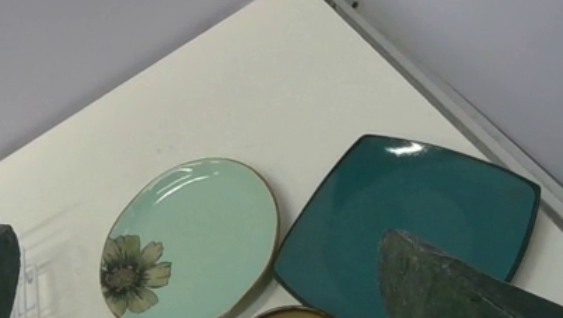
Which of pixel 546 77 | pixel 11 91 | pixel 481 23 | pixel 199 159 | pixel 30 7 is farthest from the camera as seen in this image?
pixel 11 91

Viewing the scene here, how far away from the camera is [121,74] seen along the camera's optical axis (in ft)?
2.756

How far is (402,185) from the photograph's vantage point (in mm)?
554

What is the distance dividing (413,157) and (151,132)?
0.337 m

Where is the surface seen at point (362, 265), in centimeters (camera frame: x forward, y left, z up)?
(52.5, -6.6, -9.0)

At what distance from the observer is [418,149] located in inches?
22.42

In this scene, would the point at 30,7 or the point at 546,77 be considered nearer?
the point at 546,77

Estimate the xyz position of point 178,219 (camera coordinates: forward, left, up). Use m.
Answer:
(0.638, 0.110, -0.064)

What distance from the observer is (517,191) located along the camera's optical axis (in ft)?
1.668

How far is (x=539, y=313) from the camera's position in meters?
0.096

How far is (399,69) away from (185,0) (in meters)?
0.308

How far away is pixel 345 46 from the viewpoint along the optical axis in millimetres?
719

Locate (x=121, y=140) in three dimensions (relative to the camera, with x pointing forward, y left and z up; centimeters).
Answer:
(76.4, 20.7, 2.3)

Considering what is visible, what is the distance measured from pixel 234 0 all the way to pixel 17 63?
0.306 meters

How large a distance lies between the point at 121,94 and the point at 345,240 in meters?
0.424

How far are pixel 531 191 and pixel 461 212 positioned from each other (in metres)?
0.055

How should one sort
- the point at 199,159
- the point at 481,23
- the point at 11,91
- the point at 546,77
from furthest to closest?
the point at 11,91 > the point at 199,159 > the point at 481,23 > the point at 546,77

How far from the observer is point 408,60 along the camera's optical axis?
697mm

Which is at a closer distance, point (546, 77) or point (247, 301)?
point (546, 77)

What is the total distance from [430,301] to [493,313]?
0.023 metres

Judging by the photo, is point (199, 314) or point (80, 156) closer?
point (199, 314)

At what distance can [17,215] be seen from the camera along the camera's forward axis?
748 millimetres

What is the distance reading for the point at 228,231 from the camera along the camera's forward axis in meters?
0.603
